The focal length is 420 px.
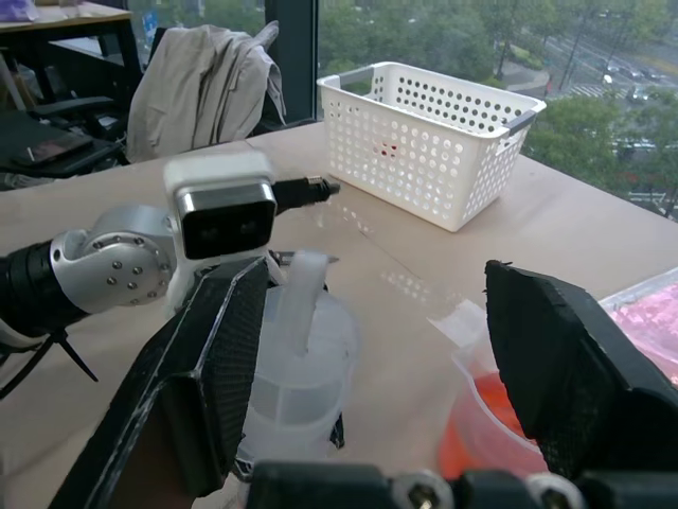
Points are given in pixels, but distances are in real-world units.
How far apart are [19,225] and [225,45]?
77.4 centimetres

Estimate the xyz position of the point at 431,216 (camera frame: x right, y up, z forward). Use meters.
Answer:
(0.122, 0.045, 0.503)

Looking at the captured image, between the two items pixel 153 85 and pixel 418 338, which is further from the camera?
pixel 153 85

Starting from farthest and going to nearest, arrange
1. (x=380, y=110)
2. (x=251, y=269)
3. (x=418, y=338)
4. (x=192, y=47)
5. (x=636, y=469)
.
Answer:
(x=192, y=47) → (x=380, y=110) → (x=418, y=338) → (x=251, y=269) → (x=636, y=469)

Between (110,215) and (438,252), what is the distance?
32.9 centimetres

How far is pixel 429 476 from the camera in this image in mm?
55

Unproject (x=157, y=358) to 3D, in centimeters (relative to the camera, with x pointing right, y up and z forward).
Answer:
(-2.6, -1.6, 6.3)

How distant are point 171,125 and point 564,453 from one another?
1.271m

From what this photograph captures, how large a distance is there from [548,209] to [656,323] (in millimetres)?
214

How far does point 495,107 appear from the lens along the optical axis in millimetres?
539

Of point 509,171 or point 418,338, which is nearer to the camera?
point 418,338

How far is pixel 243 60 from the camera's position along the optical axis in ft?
3.408

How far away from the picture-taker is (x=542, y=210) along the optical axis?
21.00 inches

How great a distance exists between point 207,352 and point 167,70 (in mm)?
1271

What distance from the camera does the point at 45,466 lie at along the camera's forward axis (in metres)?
0.279

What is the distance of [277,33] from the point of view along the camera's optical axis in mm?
1094

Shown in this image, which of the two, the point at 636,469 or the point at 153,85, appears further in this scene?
the point at 153,85

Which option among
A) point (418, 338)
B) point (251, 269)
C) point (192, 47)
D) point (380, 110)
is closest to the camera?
point (251, 269)

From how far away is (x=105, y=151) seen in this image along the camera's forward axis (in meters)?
0.972

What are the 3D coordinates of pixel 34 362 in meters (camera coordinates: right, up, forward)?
(-0.204, -0.075, 0.287)

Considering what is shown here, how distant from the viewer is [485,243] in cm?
47.8

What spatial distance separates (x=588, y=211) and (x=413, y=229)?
0.785ft

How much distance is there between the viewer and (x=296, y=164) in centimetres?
61.9
